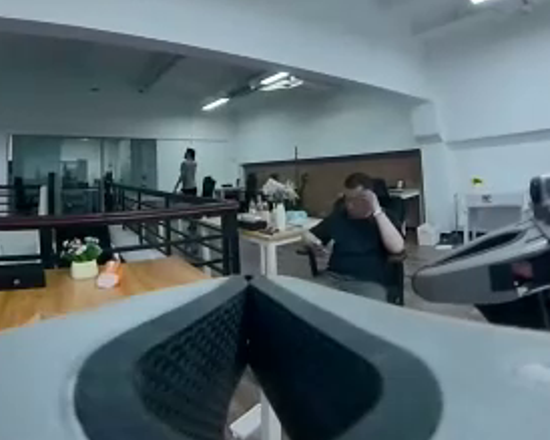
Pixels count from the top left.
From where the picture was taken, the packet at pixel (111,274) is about 4.1 ft away.
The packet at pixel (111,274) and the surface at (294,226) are 5.3 ft apart.
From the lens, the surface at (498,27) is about 10.7 ft away.
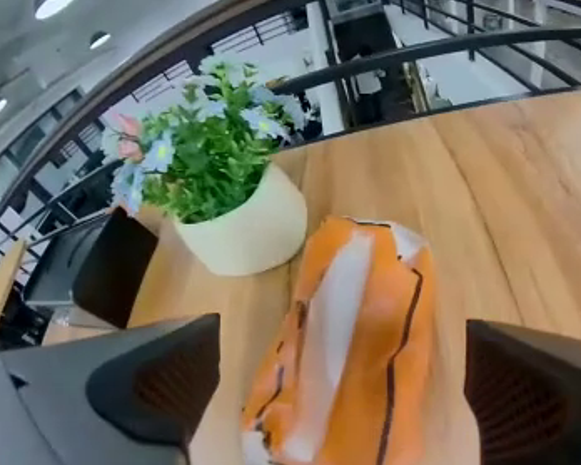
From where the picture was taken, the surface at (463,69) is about 5.2 ft away.
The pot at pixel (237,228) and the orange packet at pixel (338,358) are 0.5 ft apart.
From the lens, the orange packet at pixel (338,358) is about 0.4 ft away.
